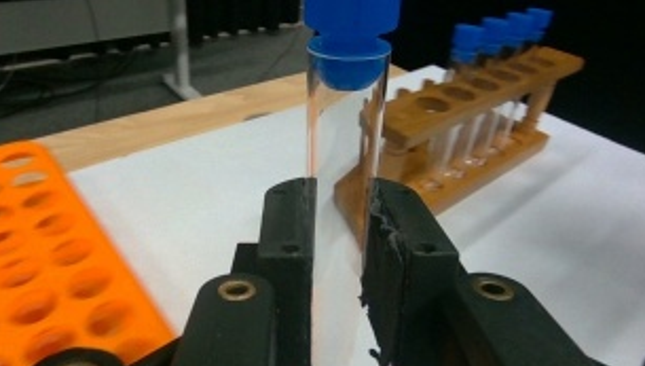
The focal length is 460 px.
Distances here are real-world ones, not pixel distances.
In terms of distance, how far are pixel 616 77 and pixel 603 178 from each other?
0.63 m

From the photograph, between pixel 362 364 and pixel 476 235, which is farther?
pixel 476 235

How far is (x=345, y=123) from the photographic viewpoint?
6.9 cm

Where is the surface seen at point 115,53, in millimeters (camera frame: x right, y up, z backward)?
(-956, 594, -2081)

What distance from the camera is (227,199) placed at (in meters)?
0.32

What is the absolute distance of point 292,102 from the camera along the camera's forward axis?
507 mm

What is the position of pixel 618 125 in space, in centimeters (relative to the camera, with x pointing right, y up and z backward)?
(56.8, 10.9, -92.1)

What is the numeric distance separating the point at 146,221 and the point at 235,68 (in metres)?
1.93

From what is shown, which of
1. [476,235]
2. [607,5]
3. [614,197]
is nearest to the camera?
[476,235]

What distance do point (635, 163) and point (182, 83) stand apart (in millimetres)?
1635

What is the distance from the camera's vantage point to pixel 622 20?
886 millimetres

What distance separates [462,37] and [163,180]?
0.22 metres

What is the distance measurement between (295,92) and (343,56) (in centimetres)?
47.4

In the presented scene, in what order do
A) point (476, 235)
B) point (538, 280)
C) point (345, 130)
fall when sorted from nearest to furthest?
point (345, 130) < point (538, 280) < point (476, 235)

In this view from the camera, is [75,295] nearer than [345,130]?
No

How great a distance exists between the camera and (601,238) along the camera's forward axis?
337mm

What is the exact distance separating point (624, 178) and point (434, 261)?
0.42 m

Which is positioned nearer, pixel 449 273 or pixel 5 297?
pixel 449 273

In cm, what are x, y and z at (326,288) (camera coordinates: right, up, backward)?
(0.1, -2.0, -8.6)

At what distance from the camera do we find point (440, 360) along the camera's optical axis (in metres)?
0.08

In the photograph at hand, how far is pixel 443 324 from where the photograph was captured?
0.08 metres

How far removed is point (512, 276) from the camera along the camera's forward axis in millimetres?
293

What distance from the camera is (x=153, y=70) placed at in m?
2.00
